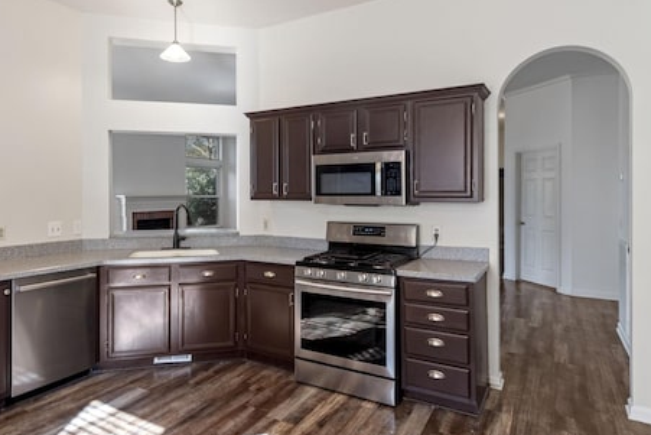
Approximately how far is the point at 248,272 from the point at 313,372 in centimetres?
94

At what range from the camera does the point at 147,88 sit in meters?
6.17

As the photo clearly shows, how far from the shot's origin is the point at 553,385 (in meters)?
3.50

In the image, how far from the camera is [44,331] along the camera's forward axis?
2.92 m

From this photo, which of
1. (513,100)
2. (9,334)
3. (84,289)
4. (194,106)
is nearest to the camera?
(9,334)

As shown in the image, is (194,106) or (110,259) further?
(194,106)

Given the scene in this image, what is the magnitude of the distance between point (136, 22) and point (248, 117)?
1381 millimetres

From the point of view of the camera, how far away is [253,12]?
379 cm

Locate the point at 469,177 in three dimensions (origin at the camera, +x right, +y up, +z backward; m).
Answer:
(0.99, 0.29, -3.15)

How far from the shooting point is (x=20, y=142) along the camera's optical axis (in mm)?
3245

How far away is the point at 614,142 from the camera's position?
608cm

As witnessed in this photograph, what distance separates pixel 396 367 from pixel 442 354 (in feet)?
1.04

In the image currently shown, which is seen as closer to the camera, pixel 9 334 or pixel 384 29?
pixel 9 334

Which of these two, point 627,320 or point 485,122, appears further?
point 627,320

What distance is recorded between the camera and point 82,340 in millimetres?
3198

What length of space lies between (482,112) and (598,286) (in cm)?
427

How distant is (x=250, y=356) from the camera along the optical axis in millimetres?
3727

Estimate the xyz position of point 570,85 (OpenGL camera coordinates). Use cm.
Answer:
(335, 183, -628)

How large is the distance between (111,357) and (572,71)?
6399 millimetres

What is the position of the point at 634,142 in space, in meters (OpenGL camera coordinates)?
(1.95, 0.49, -2.99)

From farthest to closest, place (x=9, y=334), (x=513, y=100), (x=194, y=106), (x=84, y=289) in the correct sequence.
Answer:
(x=513, y=100), (x=194, y=106), (x=84, y=289), (x=9, y=334)

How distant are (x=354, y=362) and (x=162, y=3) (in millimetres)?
3299

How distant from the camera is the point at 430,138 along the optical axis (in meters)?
3.22
